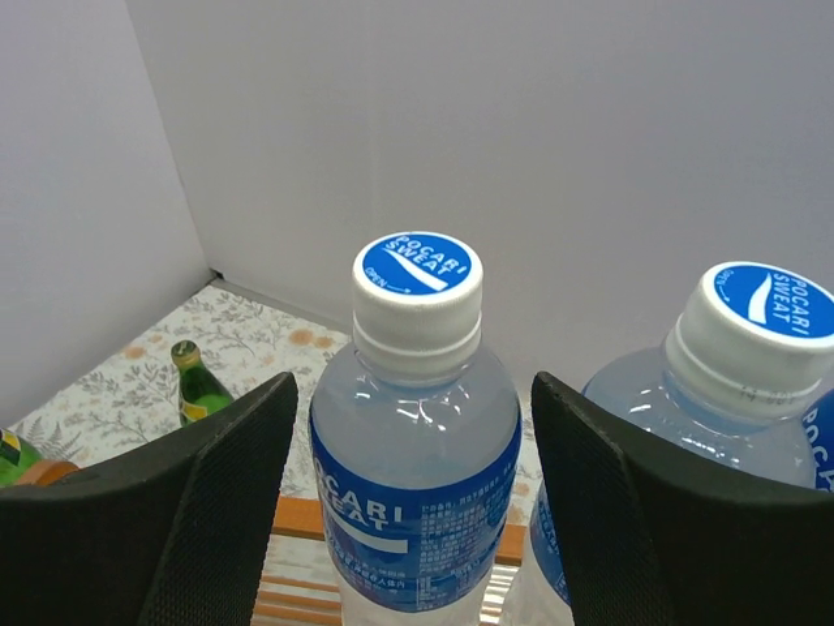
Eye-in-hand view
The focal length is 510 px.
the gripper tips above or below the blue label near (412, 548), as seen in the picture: Above.
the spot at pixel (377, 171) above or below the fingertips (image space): Above.
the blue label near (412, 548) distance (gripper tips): 44 millimetres.
